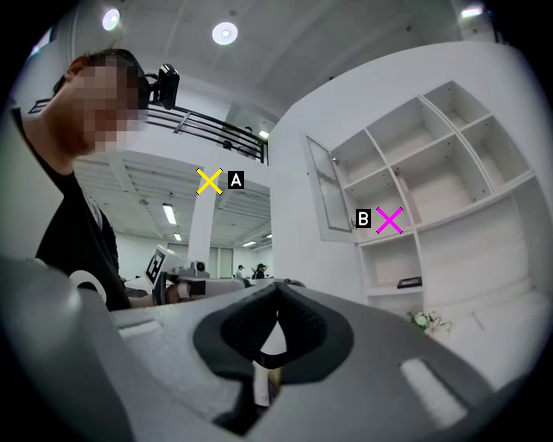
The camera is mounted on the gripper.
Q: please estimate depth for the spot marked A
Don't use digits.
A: one hundred forty-four centimetres
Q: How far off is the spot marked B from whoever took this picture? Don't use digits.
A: sixty-five centimetres
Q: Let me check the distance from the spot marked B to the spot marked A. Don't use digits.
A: one hundred seventy-six centimetres
